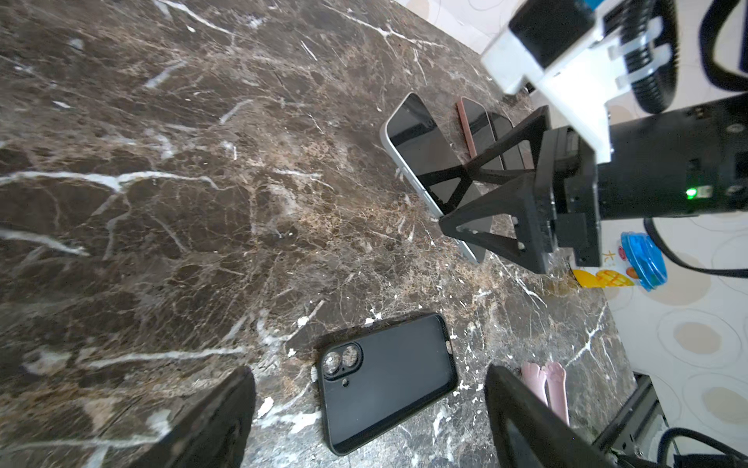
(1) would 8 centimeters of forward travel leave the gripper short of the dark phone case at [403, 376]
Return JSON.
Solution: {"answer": true}
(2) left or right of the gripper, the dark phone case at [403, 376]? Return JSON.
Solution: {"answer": "right"}
